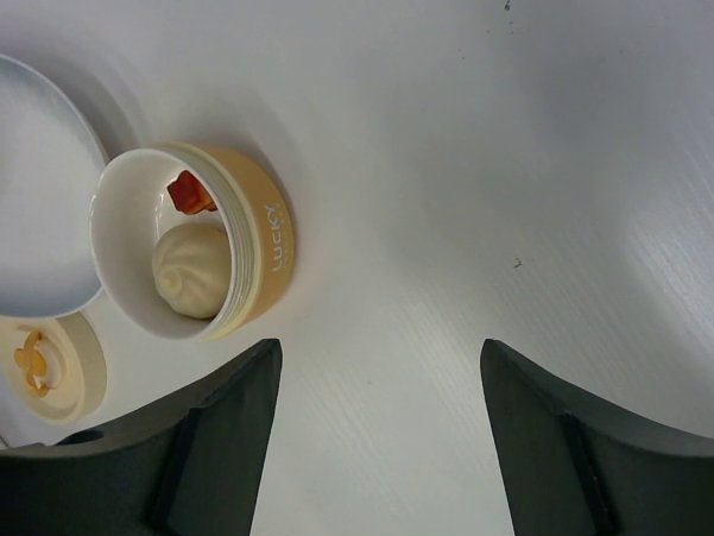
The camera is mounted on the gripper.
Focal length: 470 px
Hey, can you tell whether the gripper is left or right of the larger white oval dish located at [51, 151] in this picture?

Right

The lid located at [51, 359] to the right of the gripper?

Nope

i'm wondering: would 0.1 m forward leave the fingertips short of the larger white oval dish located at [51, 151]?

Yep

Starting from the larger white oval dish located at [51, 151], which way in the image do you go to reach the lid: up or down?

Down

